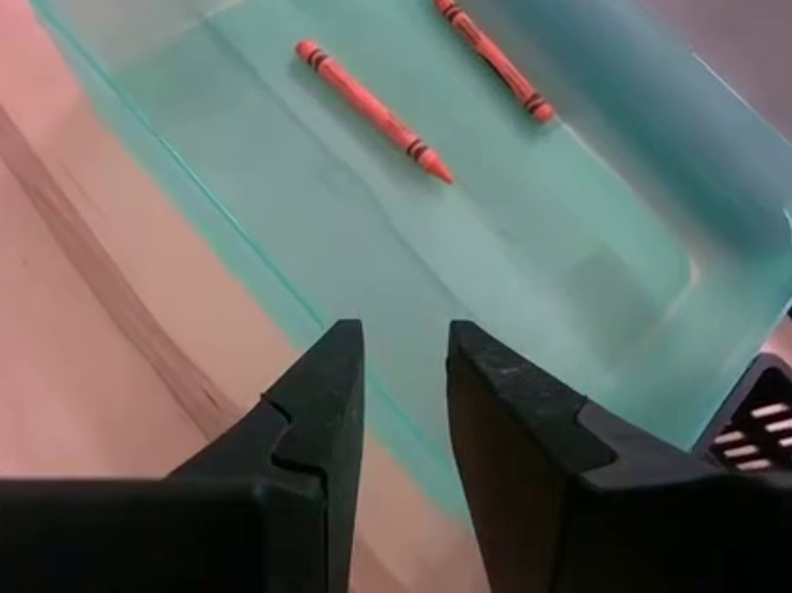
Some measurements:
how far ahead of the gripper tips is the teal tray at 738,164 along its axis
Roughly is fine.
15cm
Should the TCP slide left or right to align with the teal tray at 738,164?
right
